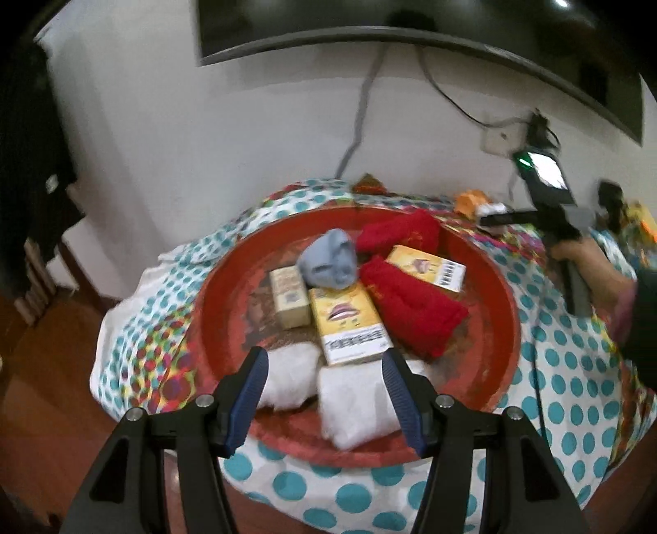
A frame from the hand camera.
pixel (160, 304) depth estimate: 46.2 centimetres.
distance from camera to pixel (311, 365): 18.0 centimetres.
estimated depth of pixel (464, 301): 25.4 centimetres.
